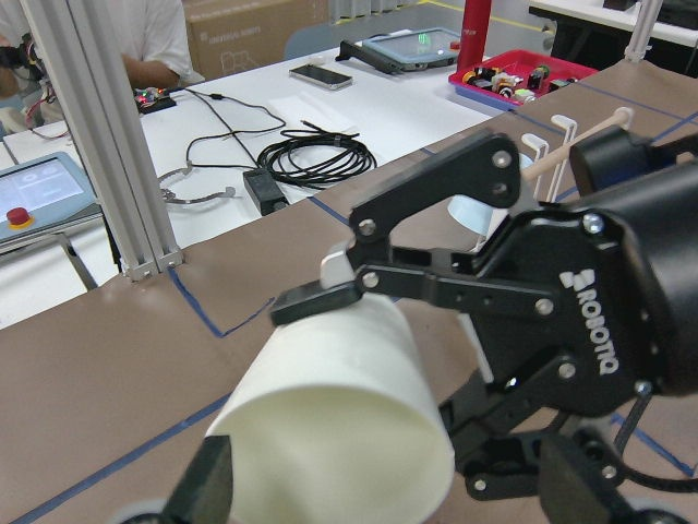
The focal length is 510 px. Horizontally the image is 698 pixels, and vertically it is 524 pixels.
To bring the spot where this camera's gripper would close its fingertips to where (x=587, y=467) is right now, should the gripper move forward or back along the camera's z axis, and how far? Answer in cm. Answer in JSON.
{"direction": "back", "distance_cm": 3.5}

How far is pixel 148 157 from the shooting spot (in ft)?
1.756

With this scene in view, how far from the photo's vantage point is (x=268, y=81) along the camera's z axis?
1.295m

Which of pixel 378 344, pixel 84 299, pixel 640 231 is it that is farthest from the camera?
pixel 84 299

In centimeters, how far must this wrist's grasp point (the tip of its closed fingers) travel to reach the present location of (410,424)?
1.0

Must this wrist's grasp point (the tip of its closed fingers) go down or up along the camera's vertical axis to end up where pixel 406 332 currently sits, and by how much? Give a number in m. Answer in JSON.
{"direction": "up", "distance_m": 0.030}

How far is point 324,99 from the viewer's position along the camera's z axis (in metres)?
1.207

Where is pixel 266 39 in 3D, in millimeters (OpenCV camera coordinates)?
(-488, -1284, 2898)

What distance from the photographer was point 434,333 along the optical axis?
55.8 centimetres

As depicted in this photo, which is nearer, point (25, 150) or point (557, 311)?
point (557, 311)

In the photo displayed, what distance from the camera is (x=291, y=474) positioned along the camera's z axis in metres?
0.174

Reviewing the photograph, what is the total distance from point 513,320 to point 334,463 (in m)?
0.079

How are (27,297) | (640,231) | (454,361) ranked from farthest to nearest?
(27,297)
(454,361)
(640,231)

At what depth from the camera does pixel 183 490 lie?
0.114 meters

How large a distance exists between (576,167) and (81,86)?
0.427 m

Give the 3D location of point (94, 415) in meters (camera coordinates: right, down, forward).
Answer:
(-0.243, 0.143, 0.477)

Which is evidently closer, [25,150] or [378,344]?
[378,344]

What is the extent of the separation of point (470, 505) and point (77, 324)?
44.8 cm

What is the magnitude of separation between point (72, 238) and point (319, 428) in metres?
0.770

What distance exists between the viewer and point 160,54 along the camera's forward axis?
151.8cm

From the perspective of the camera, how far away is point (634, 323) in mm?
164

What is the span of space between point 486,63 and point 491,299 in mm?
1276

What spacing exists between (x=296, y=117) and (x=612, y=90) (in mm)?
683

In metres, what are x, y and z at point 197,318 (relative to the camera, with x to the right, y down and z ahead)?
(-0.174, 0.061, 0.572)

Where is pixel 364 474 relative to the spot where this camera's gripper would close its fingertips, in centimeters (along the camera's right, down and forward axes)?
(-0.8, 1.5, 1.5)

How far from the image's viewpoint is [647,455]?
1.482 ft

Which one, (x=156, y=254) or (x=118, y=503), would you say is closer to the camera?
(x=118, y=503)
